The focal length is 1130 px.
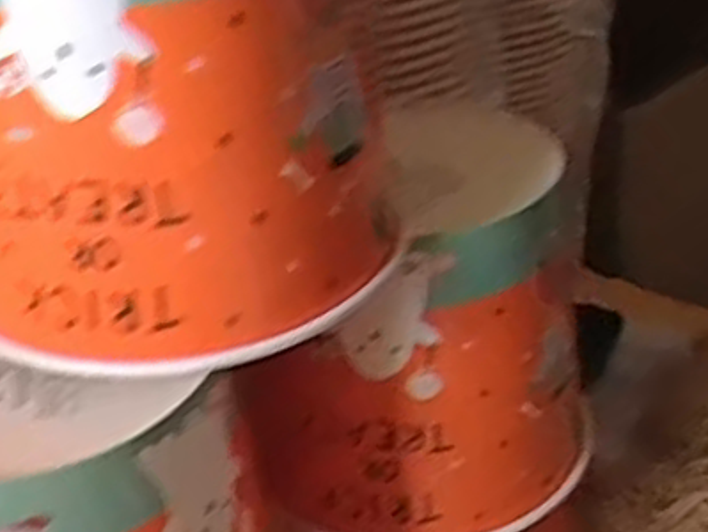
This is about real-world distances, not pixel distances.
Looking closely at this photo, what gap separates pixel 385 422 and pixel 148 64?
0.188m

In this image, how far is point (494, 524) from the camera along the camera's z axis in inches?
18.03

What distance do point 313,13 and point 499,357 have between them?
165 millimetres

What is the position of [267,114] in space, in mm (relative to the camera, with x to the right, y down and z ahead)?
(-24, -42, 313)

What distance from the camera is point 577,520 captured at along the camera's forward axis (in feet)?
2.126

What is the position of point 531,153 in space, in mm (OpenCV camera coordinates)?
(70, -45, 458)

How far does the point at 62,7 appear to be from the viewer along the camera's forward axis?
0.290m

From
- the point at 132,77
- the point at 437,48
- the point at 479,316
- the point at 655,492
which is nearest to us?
the point at 132,77

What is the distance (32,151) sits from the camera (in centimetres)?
30.9

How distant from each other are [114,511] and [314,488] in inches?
5.92

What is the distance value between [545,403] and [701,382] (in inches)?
11.33

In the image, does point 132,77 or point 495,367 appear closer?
point 132,77

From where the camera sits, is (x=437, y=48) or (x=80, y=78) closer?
(x=80, y=78)

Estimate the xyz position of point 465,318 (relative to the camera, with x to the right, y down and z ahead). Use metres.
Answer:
(0.040, 0.019, 0.417)

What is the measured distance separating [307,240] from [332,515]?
0.519ft

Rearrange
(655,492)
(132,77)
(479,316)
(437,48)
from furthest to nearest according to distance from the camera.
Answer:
1. (655,492)
2. (437,48)
3. (479,316)
4. (132,77)

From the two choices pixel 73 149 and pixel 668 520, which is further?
pixel 668 520

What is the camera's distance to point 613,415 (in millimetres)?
774

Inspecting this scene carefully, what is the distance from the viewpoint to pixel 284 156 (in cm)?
32.2

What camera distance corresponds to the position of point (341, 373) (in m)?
0.424

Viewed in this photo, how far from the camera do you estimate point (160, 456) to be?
31.5 centimetres

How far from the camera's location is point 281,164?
0.322 m

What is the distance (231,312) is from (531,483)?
0.601 ft
